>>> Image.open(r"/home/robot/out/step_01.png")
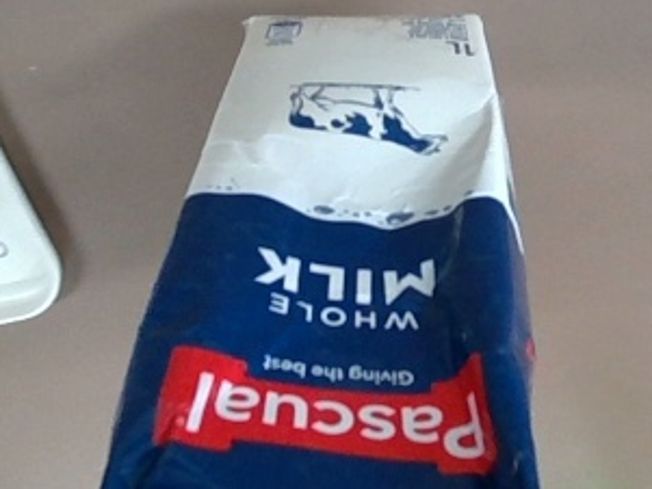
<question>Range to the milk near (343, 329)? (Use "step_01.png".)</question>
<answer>15.2 cm</answer>
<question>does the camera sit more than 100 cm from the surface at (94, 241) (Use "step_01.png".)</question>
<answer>no</answer>
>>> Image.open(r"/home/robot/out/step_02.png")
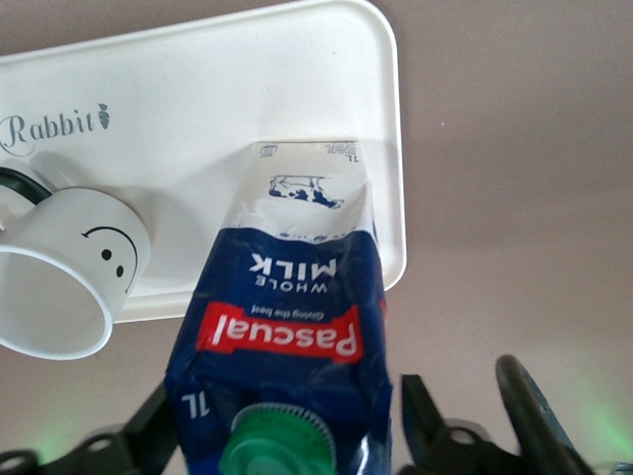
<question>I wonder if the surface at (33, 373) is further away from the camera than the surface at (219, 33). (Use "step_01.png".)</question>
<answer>yes</answer>
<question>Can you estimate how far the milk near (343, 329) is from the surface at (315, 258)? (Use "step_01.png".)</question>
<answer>2.1 cm</answer>
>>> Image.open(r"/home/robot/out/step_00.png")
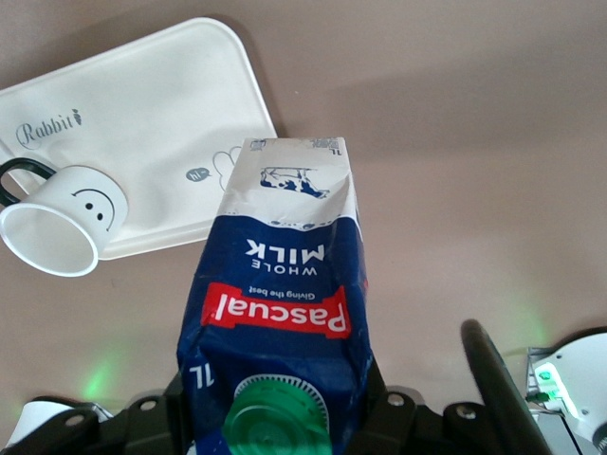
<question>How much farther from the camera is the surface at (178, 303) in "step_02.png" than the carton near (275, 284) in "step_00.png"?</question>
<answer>20.3 cm</answer>
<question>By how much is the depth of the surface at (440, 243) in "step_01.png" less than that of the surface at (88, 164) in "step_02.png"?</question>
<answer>11.1 cm</answer>
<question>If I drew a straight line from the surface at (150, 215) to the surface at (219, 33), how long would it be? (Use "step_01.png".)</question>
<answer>11.1 cm</answer>
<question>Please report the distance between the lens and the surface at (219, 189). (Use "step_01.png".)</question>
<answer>18.3 cm</answer>
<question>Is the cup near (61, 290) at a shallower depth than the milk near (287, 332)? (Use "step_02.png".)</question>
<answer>no</answer>
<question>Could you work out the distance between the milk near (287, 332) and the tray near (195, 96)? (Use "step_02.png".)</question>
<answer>18.4 cm</answer>
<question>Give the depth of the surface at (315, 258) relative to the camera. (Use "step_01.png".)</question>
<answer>16.8 cm</answer>
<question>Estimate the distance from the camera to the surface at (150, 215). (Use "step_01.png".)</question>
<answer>45.8 cm</answer>
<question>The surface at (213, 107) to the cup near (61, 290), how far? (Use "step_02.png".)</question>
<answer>17.0 cm</answer>
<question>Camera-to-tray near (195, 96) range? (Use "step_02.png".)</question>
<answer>25.5 cm</answer>
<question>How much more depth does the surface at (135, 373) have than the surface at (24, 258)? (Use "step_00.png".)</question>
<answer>31.3 cm</answer>
